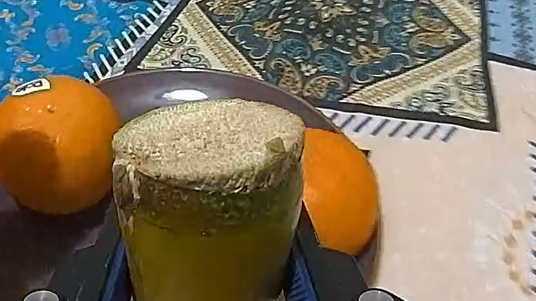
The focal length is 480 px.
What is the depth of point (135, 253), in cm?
8.9
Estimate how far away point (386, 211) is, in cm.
21.2
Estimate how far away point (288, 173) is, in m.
0.081
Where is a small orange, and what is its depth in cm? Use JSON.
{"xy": [47, 135], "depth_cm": 19.6}
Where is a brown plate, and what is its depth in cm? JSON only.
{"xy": [14, 247], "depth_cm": 20.6}
